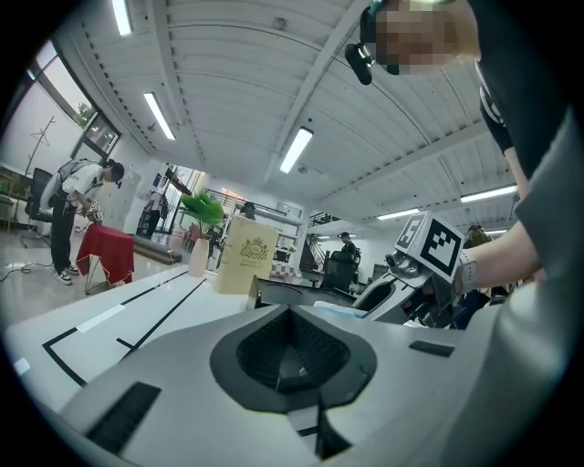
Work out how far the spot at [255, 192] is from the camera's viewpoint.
~6.03 m.
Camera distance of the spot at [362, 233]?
~5.67 m.
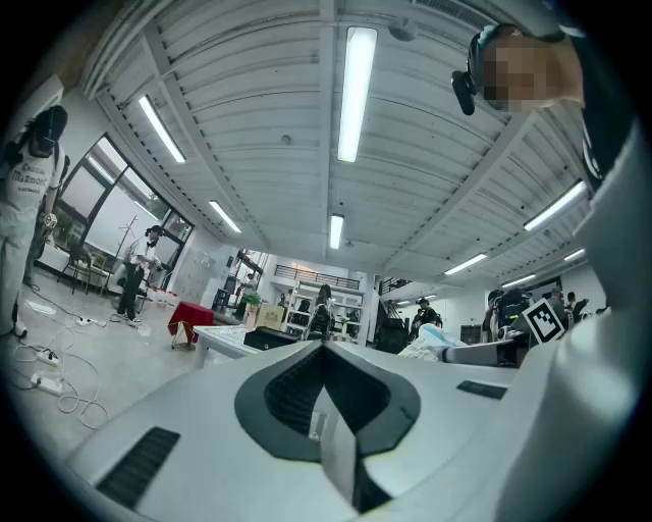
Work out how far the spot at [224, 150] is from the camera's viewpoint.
~1.87 m.
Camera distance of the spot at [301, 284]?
~4.58 m.
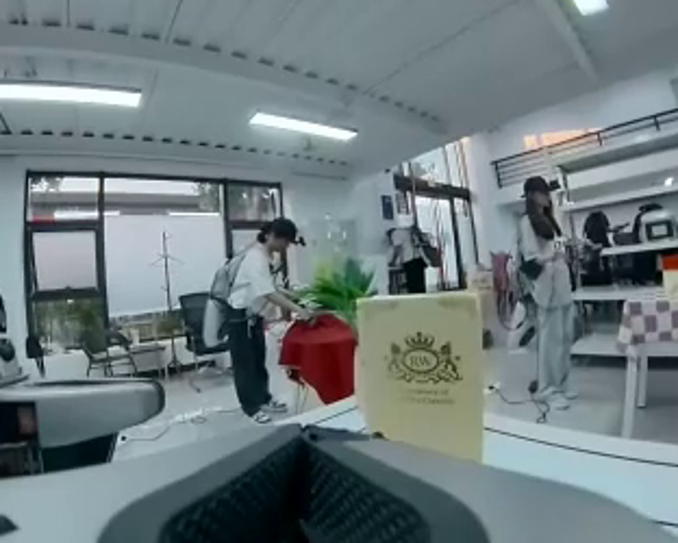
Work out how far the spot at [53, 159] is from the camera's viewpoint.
~3.04 m.
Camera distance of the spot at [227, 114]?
~3.30 m.
